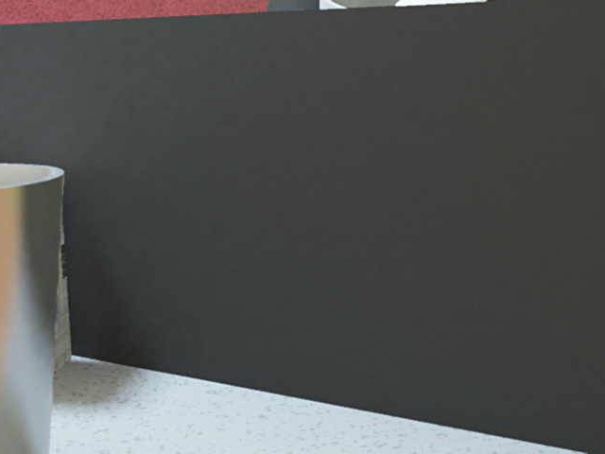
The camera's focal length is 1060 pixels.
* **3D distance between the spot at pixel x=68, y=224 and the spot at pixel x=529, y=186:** 9.6 inches
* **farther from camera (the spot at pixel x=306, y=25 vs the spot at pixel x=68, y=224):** The spot at pixel x=68, y=224
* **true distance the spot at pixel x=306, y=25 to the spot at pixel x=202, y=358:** 6.5 inches
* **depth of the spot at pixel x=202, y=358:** 19.7 inches
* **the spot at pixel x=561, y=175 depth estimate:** 15.5 inches
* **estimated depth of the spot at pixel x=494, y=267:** 16.3 inches
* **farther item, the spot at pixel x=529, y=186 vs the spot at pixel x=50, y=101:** The spot at pixel x=50, y=101
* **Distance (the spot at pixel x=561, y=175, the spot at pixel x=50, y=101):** 10.3 inches
